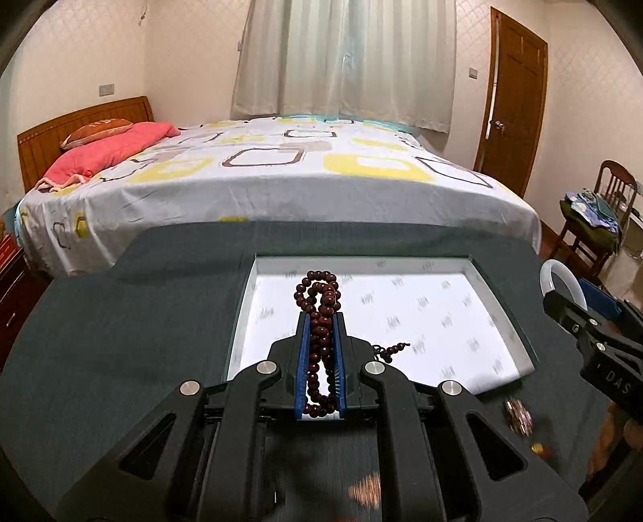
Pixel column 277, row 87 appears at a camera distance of 1438 millimeters.
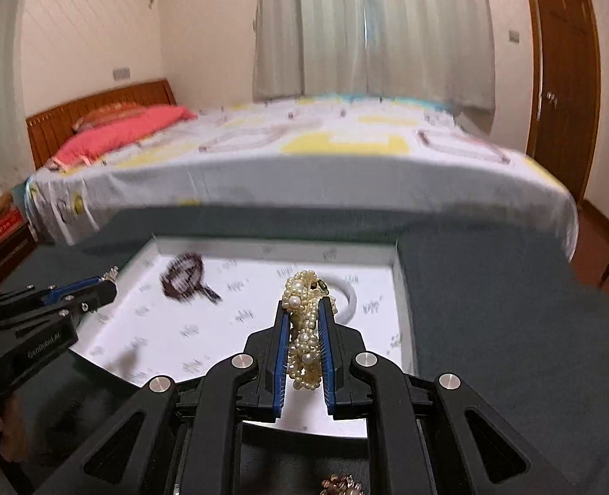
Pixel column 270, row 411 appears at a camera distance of 61 millimeters.
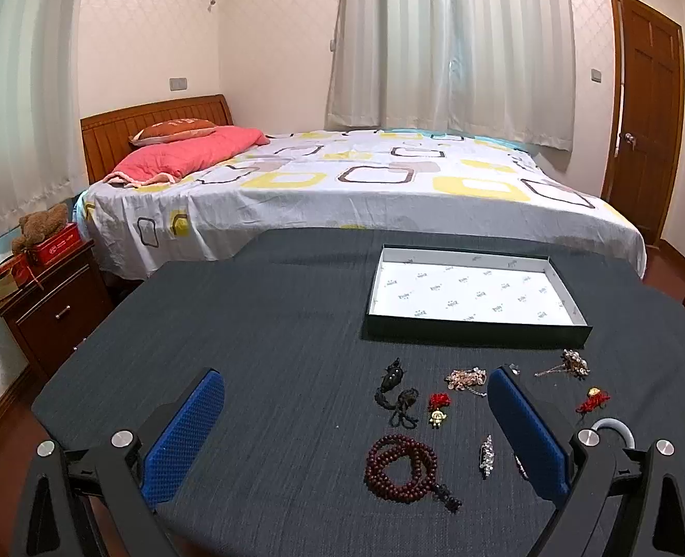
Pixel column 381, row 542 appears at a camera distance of 192 millimeters.
